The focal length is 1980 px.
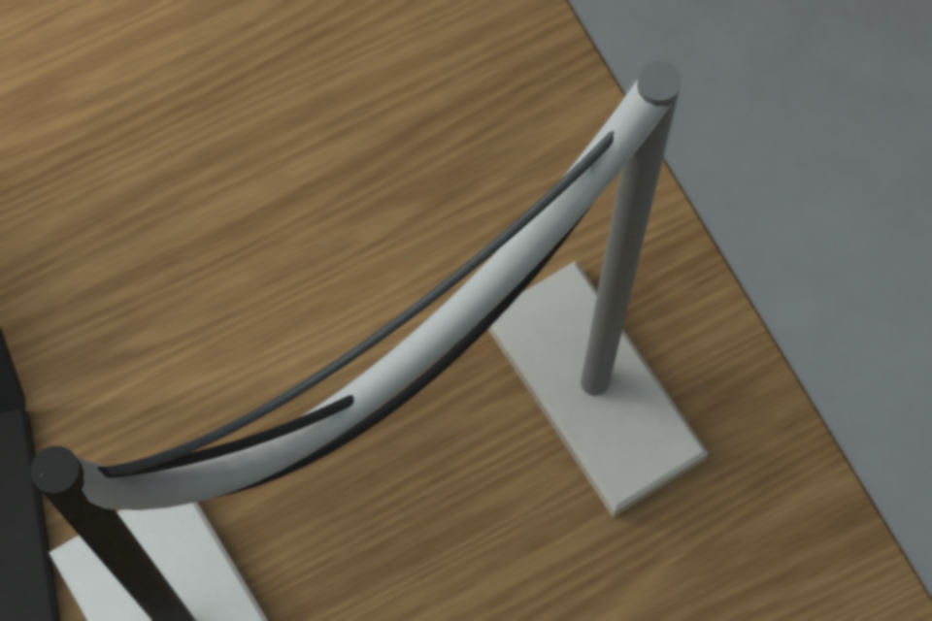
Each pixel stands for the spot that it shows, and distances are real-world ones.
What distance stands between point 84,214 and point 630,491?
0.288 m

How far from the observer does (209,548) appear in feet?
2.857

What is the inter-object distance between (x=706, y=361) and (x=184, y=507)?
0.808ft

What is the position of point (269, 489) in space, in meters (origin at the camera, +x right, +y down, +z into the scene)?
(-0.089, 0.081, 0.895)

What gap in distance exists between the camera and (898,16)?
1.846 metres

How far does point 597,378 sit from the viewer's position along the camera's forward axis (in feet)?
2.848

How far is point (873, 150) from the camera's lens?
5.913ft

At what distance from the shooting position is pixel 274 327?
920mm

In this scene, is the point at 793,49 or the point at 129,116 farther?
the point at 793,49

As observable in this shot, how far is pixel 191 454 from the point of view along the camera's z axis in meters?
0.652

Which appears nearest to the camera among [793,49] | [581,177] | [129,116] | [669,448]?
[581,177]

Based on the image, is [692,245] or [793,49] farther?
[793,49]

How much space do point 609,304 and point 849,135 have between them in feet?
3.561

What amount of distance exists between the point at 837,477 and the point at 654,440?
0.086 meters

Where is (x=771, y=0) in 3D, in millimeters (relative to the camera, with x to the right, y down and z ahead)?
(285, -289, 1852)

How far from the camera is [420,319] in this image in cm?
92.1

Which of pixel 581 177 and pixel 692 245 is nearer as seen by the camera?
pixel 581 177

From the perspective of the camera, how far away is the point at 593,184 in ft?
2.071

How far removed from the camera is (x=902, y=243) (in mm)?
1773

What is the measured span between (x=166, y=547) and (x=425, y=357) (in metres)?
0.232

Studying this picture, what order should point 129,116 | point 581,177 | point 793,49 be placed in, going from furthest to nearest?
point 793,49 → point 129,116 → point 581,177

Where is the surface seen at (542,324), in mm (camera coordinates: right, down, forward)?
(35, 6, 904)

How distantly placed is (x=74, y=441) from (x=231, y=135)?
0.166 metres
